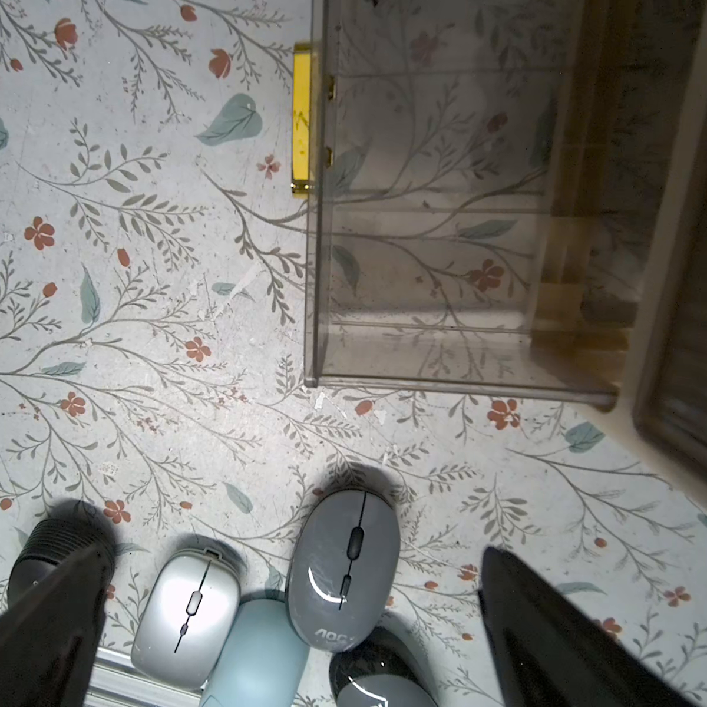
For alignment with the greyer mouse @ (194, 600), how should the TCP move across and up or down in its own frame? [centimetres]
Shift 6.7 centimetres left and 15.9 centimetres down.

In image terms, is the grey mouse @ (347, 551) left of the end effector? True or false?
False.

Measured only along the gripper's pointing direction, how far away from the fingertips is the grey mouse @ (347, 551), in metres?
It's 0.093 metres.

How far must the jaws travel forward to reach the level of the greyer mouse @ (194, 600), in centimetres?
It's 9.6 centimetres.

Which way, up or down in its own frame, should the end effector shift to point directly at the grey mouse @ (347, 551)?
Shift down.

